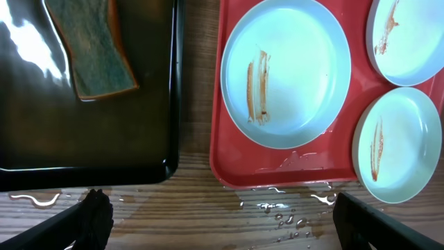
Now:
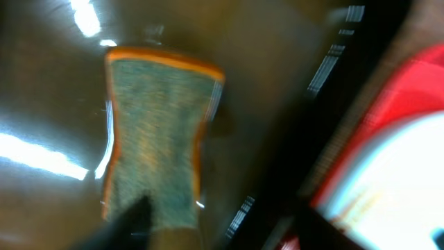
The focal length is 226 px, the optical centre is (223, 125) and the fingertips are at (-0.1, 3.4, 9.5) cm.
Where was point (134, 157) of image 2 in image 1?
[80, 50]
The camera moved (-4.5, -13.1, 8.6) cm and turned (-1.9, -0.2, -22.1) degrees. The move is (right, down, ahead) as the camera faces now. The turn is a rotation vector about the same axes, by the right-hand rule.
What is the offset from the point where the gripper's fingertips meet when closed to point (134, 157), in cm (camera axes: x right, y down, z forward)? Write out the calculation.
Match in image 1: (80, 50)
Lens distortion: small
With the camera's turn undone = (80, 50) rotated by (1.9, 0.2, 22.1) degrees = (120, -7)
Disparity in y = -7 - 157 = -164 px
Pixels from centre = -7 - 125 = -132 px
Depth = (focal length * move down - pixels from centre * move ahead) / disparity = (226 * (-13.1) - (-132) * 8.6) / (-164) = (-2960.6 - (-1135.2)) / (-164) = -1825.4 / (-164) = 11.1 cm
Right of the camera = (x - centre x) * depth / focal length = (134 - 223) * 11.1 / 226 = -4.4 cm
Down from the camera = (y - centre y) * depth / focal length = (157 - 125) * 11.1 / 226 = 1.6 cm
Offset = (right, down, depth) - fingertips = (-4.4, 1.6, 11.1) - (-0.1, 3.4, 9.5) = (-4.3, -1.8, 1.6) cm
Would the fingertips close on that exact spot? no
